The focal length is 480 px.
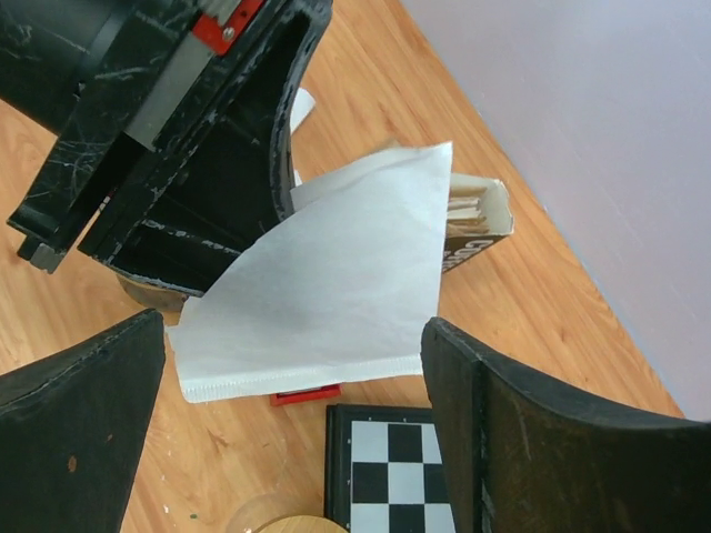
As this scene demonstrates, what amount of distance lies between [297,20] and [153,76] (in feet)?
0.109

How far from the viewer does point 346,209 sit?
15.1cm

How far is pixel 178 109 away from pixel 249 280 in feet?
0.237

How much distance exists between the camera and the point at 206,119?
0.370 feet

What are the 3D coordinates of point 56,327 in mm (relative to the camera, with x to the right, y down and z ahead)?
(-282, 57, 422)

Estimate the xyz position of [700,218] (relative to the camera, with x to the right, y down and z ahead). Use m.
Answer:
(0.351, -0.050, 0.519)

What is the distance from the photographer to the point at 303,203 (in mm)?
154

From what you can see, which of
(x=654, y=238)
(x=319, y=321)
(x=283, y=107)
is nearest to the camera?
(x=283, y=107)

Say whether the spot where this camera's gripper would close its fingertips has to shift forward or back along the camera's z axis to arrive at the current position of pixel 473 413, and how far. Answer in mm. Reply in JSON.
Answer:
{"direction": "back", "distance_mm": 46}

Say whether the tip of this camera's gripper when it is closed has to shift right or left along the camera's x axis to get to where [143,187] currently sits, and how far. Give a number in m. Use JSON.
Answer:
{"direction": "left", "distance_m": 0.036}

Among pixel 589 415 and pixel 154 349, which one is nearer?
pixel 589 415

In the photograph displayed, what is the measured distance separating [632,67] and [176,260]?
526 millimetres

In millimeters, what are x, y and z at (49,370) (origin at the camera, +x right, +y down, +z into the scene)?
(-61, 21, 90)

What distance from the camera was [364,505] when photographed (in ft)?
1.420

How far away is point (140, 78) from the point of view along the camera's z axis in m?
0.095

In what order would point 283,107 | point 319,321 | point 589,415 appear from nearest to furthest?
point 589,415 → point 283,107 → point 319,321

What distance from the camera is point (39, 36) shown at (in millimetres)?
98

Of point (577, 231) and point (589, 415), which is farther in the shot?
point (577, 231)

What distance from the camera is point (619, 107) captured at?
0.531 m

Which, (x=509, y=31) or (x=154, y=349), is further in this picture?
(x=509, y=31)

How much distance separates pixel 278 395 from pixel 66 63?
15.20 inches

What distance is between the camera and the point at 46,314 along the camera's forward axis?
1.387ft

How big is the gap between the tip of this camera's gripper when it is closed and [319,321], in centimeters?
3.3

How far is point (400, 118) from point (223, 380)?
20.07 inches

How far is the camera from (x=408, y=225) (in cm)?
15.7

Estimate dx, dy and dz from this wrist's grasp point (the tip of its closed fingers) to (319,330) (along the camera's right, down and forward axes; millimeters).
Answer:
(6, 7, 35)

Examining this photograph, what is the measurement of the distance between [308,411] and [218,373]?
0.298m
